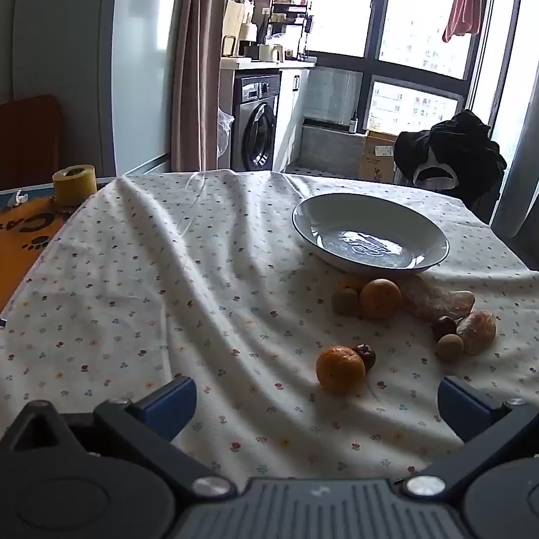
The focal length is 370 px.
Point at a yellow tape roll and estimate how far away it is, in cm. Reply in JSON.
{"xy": [72, 184], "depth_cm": 49.0}
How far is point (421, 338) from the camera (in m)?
0.365
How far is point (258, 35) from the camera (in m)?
2.407
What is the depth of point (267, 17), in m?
2.313
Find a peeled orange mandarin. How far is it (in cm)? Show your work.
Pixel: (341, 371)
Endpoints: (316, 370), (365, 370)
Span in the image = 365 - 316 = 49 px
Physical span ≈ 4.0 cm
Depth = focal length * physical span / span in the image = 370 * 4.0 / 49 = 30.2 cm
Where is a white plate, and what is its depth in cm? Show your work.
Pixel: (373, 237)
Endpoints: (292, 217), (446, 256)
Span in the image = sqrt((446 - 292)^2 + (256 - 217)^2) = 159 px
Physical span ≈ 20.1 cm
Depth = focal length * physical span / span in the image = 370 * 20.1 / 159 = 46.8 cm
